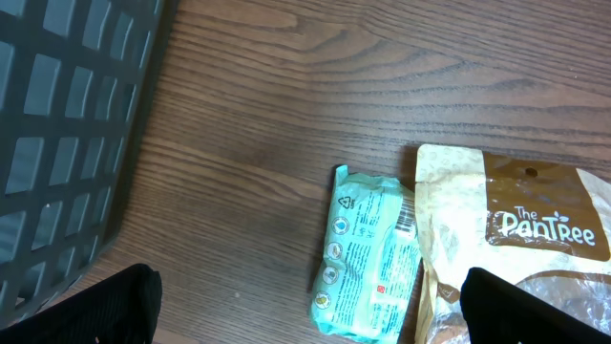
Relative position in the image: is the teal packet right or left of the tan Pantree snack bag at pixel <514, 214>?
Left
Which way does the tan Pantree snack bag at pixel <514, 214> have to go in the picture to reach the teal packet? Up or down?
Down
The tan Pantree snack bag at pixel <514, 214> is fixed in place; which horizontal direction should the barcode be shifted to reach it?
Right
